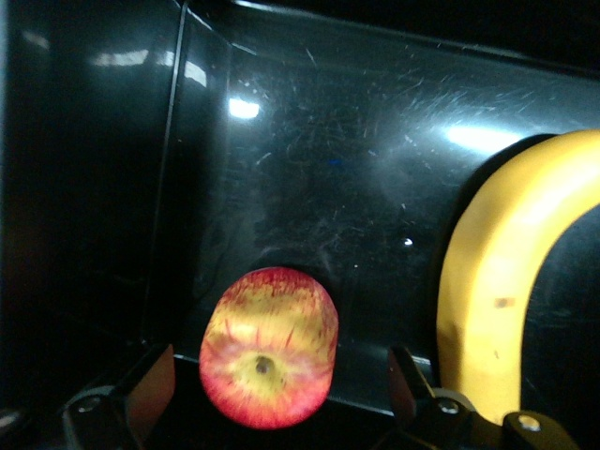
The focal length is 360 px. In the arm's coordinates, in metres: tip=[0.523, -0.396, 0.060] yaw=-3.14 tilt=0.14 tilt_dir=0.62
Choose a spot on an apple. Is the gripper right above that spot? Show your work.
Apple: at (269, 360)
Where the gripper would land: (280, 366)
Gap right in the image ≈ -0.003 m
Gap up in the image ≈ 0.007 m
Image right, in the arm's axes = (cos(yaw), sin(yaw)) = (cos(-3.14), sin(-3.14)) = (-1.000, -0.002)
Image up, in the arm's axes = (-sin(yaw), cos(yaw)) = (0.002, -1.000)
Move = gap right × image right + gap up × image up = -0.003 × (-1.000, -0.002) + 0.007 × (0.002, -1.000) = (0.003, -0.007) m
Target = tip + move = (0.523, -0.396) + (0.003, -0.007) = (0.526, -0.403) m
Distance to move = √(0.003² + (-0.007)²) = 0.008 m
Lined up (within 0.02 m)? 0.008 < 0.02, so yes
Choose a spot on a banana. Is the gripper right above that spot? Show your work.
Banana: at (502, 292)
Where the gripper would land: (280, 366)
Gap right in the image ≈ 0.099 m
Gap up in the image ≈ 0.033 m
Image right, in the arm's axes = (cos(yaw), sin(yaw)) = (cos(-3.14), sin(-3.14)) = (-1.000, -0.002)
Image up, in the arm's axes = (-sin(yaw), cos(yaw)) = (0.002, -1.000)
Move = gap right × image right + gap up × image up = 0.099 × (-1.000, -0.002) + 0.033 × (0.002, -1.000) = (-0.099, -0.033) m
Target = tip + move = (0.523, -0.396) + (-0.099, -0.033) = (0.424, -0.429) m
Distance to move = √((-0.099)² + (-0.033)²) = 0.104 m
Lined up (within 0.02 m)? 0.104 ≥ 0.02, so no
